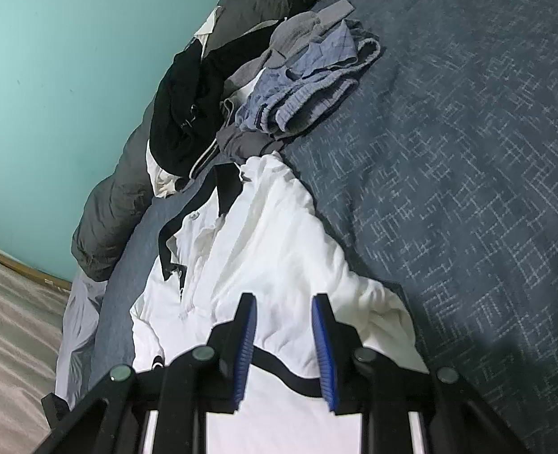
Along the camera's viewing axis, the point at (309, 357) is 16 centimetres out.
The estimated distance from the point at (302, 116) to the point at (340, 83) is 6 centimetres.
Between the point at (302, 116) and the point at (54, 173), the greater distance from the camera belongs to the point at (54, 173).
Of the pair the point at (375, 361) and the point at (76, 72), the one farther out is the point at (76, 72).
